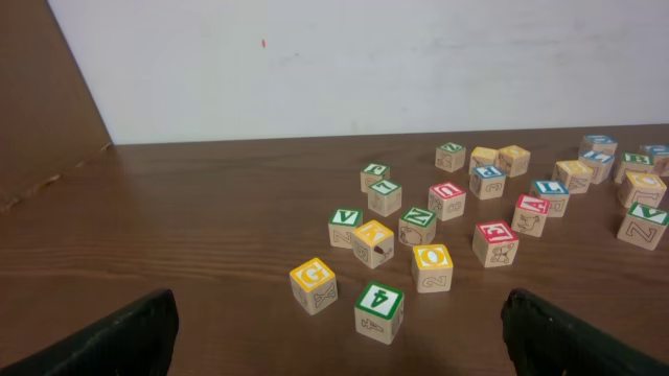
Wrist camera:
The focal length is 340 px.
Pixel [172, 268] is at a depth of 0.35 m.
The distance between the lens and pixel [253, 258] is 0.36 m.
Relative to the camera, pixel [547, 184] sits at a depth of 0.38 m.
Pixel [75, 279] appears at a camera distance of 0.35 m.
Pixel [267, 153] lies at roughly 0.59 m from the camera.
